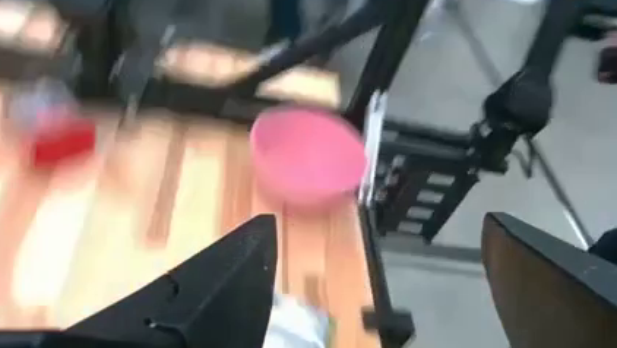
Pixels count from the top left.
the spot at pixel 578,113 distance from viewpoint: 293 cm
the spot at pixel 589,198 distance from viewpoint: 231 cm
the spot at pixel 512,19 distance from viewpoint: 379 cm
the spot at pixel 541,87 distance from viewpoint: 64 cm
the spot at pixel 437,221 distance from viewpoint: 83 cm
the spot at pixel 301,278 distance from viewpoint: 54 cm
